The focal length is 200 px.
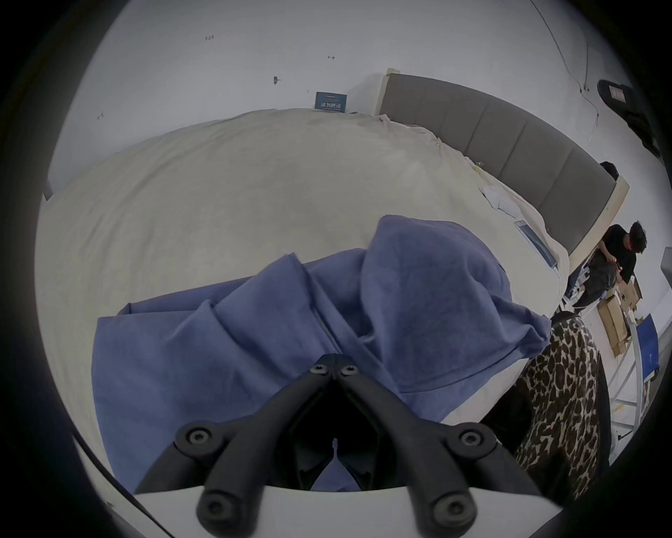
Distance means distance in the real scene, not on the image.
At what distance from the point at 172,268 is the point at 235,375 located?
0.433 ft

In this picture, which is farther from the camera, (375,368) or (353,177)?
(353,177)

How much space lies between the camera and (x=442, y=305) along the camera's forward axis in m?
0.136

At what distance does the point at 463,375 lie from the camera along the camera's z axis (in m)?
0.119

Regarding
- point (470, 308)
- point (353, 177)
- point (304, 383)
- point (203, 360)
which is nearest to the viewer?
point (304, 383)

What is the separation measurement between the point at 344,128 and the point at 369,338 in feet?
2.059

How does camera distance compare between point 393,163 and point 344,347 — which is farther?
point 393,163

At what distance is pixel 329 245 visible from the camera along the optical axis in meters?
0.210

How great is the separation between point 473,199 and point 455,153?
0.306 meters

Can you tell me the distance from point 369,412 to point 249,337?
93mm

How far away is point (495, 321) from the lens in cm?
12.1

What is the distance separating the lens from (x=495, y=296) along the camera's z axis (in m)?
0.138

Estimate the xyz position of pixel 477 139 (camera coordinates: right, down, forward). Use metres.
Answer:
(0.483, -0.448, 0.468)

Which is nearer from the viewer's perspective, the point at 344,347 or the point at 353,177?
the point at 344,347

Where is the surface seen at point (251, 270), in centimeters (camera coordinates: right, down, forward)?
(-7.9, 0.1, 17.4)

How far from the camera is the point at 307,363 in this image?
11.8 cm

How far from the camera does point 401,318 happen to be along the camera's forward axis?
0.137m

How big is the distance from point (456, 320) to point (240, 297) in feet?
0.523

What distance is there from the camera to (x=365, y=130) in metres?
0.535

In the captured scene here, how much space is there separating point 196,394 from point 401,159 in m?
0.520

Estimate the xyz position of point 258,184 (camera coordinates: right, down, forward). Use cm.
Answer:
(-11.4, -12.4, 25.8)

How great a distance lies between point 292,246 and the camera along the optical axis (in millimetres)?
200

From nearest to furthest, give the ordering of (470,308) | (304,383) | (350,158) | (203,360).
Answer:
(304,383)
(203,360)
(470,308)
(350,158)
